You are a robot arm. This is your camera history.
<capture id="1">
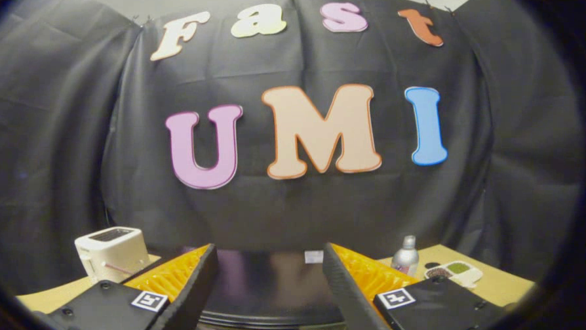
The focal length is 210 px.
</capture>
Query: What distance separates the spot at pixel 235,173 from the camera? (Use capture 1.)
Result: ~0.647 m
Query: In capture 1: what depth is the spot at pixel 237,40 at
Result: ~0.673 m
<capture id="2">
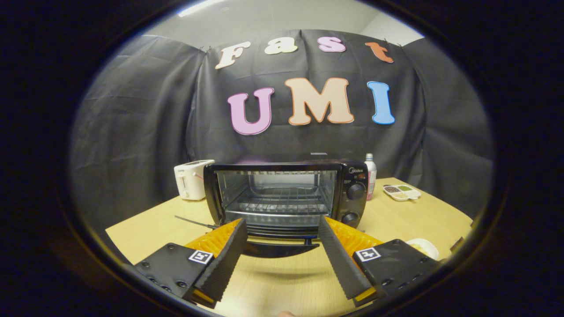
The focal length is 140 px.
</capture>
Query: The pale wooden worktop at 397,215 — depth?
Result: ~0.319 m
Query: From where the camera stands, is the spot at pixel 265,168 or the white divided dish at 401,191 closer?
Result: the spot at pixel 265,168
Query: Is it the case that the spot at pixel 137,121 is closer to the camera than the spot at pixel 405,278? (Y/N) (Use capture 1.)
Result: N
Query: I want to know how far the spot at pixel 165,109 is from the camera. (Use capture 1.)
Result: ~0.676 m
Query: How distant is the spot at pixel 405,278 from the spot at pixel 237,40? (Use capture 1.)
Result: ~0.890 m
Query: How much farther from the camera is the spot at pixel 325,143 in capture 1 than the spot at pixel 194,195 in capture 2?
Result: 0.137 m
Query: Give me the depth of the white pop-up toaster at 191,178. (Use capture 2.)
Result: ~0.476 m
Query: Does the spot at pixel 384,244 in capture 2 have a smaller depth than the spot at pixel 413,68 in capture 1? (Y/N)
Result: Y
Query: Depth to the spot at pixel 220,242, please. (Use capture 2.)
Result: ~0.088 m
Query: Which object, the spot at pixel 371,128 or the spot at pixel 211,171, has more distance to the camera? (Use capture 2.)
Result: the spot at pixel 371,128
